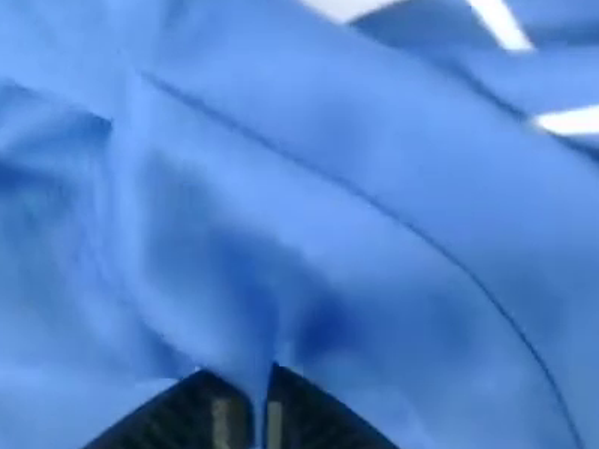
Question: Which is the far one, point (155, 361) or point (210, 386)?
A. point (210, 386) B. point (155, 361)
Answer: B

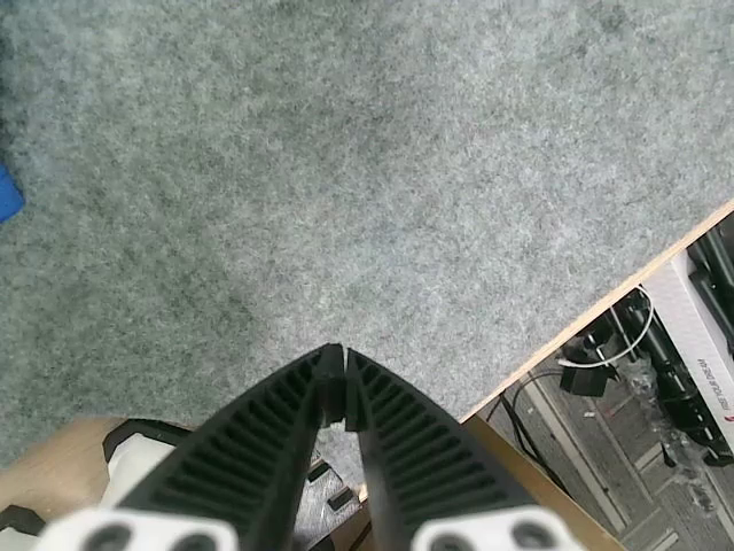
Question: Which is the far one, point (309, 123) or point (665, 300)?
A. point (665, 300) B. point (309, 123)
Answer: A

